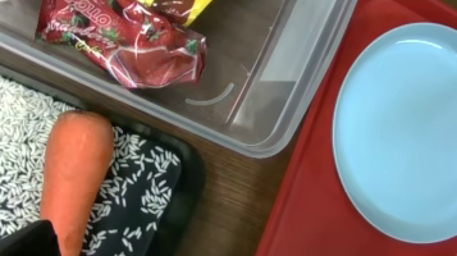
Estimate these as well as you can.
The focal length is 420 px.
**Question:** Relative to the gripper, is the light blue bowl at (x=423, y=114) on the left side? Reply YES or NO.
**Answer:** NO

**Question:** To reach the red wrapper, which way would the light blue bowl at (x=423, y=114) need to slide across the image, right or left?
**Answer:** Left

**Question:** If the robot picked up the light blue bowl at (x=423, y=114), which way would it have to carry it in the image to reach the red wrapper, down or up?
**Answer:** Up

